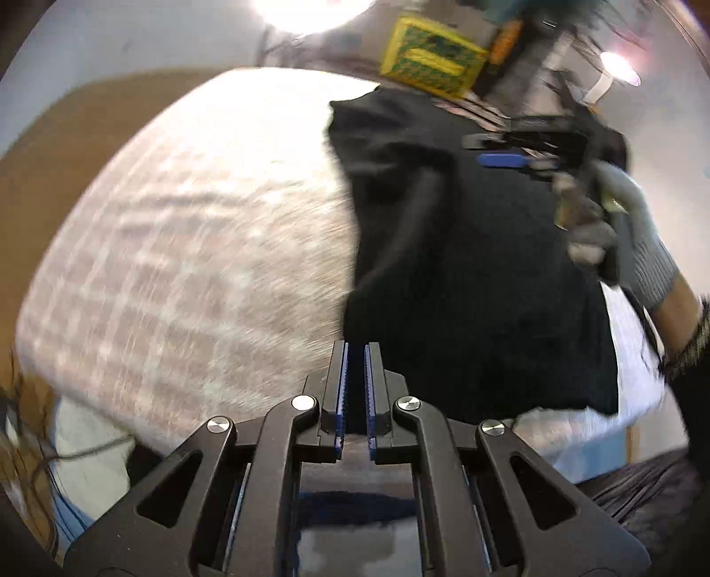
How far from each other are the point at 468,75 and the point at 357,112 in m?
0.829

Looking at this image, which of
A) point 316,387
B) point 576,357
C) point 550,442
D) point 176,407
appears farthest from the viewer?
point 576,357

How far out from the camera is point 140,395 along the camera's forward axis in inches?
5.00

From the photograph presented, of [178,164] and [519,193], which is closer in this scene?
[178,164]

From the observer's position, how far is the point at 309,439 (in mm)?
69

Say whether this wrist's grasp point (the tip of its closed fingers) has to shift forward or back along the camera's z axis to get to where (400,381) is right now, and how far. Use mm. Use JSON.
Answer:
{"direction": "back", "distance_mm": 34}

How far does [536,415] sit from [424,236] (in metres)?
0.191

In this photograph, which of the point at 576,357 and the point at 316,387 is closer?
the point at 316,387

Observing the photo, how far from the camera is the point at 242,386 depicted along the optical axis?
0.151 m

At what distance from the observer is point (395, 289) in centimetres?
19.9

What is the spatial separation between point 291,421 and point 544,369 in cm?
23.3

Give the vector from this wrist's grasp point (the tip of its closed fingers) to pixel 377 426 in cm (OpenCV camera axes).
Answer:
(0.8, 0.9, -5.6)

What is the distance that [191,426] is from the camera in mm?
129

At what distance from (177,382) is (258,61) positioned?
116.4 cm

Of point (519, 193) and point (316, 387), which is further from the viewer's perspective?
point (519, 193)

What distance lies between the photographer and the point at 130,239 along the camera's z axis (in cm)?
18.3

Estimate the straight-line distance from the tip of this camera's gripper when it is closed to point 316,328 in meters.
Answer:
0.057

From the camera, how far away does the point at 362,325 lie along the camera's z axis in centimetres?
18.4

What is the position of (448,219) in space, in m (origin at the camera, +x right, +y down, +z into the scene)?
(0.095, -0.063, 0.252)

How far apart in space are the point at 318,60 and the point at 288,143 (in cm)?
85.9

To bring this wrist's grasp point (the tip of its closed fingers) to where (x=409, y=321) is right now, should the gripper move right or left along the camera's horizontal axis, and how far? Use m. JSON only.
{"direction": "right", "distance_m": 0.041}

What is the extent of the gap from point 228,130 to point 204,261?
21.5 cm

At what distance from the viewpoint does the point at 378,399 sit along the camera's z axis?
84mm

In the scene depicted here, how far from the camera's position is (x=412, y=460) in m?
0.068

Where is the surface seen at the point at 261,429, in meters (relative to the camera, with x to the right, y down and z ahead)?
(-0.026, 0.042, 0.067)

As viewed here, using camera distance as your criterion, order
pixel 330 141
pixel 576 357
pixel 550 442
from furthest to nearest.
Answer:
pixel 330 141
pixel 576 357
pixel 550 442

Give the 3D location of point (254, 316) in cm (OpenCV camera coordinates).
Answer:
(-6.7, 2.3, 17.7)
